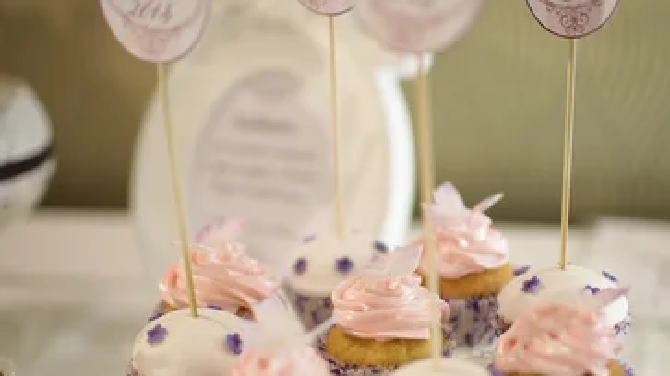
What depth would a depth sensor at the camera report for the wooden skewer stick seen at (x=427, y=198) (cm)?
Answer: Around 66.5cm.
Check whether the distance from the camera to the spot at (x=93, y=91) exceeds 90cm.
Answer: yes
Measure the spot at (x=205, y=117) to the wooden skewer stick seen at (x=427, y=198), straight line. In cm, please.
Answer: My estimate is 39.0cm.
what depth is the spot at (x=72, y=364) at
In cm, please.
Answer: The camera is 98.7cm from the spot at (x=72, y=364).
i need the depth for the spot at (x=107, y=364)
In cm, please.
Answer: About 98.7cm.
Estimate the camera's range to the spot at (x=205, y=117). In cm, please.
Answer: It's about 102.4cm away.
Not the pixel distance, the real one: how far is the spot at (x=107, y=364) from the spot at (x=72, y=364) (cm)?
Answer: About 2.2cm.
